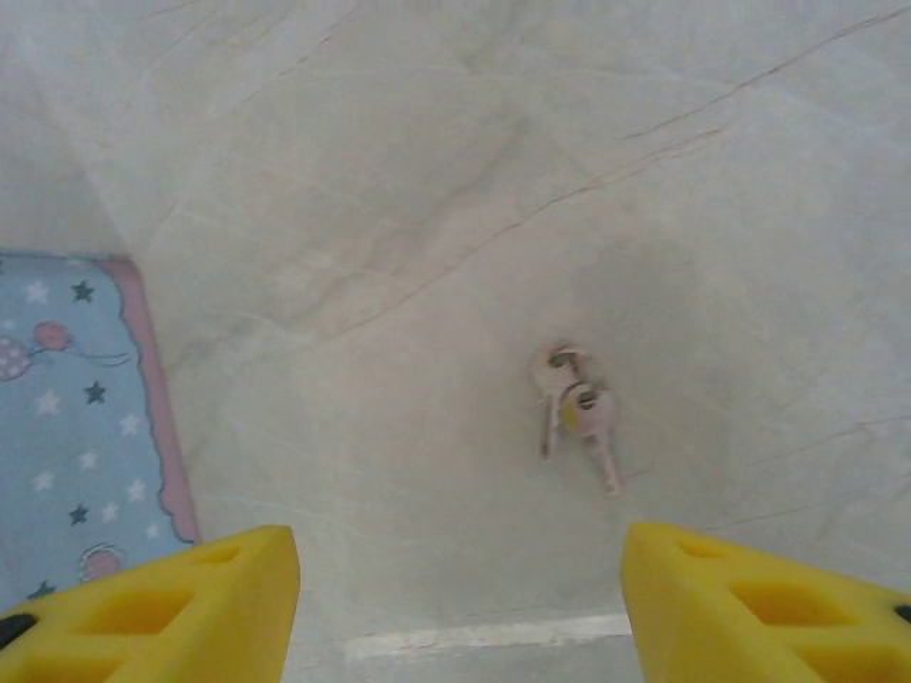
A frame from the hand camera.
**Question:** distance gripper fingertips→the keys at 577,414?
**Answer:** about 2.5 inches

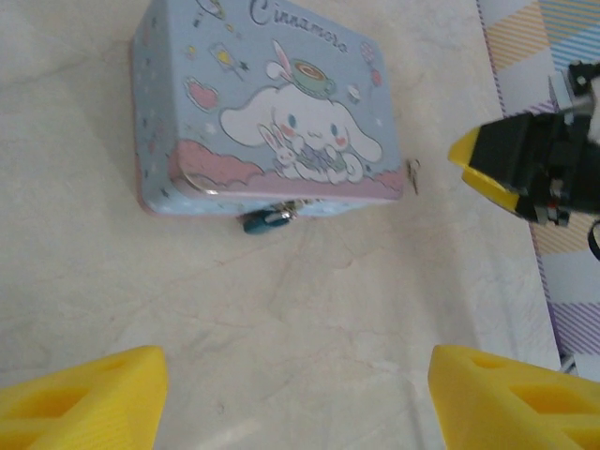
**Question:** distance gripper fingertips→the little padlock at 267,220?
**Answer:** about 6.4 inches

